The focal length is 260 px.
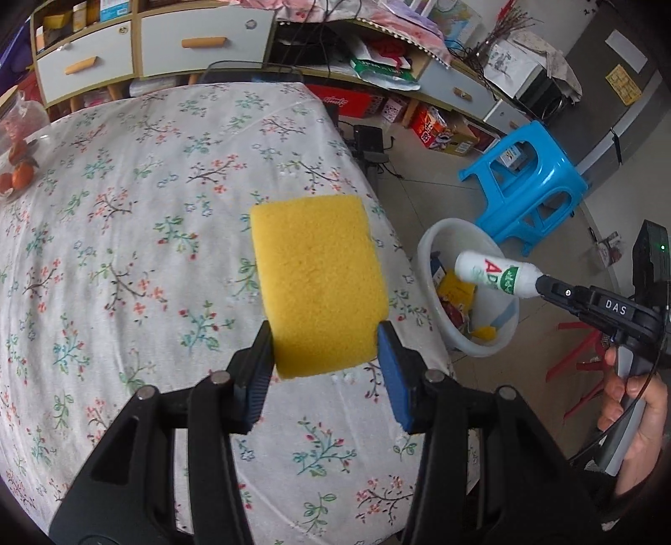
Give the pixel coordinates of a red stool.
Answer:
(590, 366)

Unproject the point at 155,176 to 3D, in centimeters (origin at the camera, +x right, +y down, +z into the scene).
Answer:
(-17.3, -8.9, 21.0)

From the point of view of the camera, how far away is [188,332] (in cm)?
16.5

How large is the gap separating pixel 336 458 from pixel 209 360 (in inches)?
4.69

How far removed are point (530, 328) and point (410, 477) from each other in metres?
0.94

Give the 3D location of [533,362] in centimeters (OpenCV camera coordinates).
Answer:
(78.0, 37.0, 68.2)

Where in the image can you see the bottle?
(495, 272)

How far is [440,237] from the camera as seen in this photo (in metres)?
0.35

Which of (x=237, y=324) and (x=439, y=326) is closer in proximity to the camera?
(x=237, y=324)

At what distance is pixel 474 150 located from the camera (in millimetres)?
1179

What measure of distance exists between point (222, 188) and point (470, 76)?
108.7 cm

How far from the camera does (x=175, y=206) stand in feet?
0.67

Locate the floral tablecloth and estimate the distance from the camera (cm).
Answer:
[126,251], 17.2 cm

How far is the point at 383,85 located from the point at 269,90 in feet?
1.96

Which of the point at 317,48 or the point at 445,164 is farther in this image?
the point at 445,164

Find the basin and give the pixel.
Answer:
[432, 243]

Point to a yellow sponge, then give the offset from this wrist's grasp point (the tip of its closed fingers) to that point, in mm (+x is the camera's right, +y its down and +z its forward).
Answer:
(316, 281), offset (-4, -27, -18)

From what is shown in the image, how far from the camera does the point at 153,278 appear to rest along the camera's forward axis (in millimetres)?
172

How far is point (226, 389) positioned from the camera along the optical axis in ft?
0.23

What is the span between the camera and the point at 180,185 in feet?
0.70

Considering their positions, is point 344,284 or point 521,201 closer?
point 344,284

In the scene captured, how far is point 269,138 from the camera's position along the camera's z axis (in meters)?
0.27
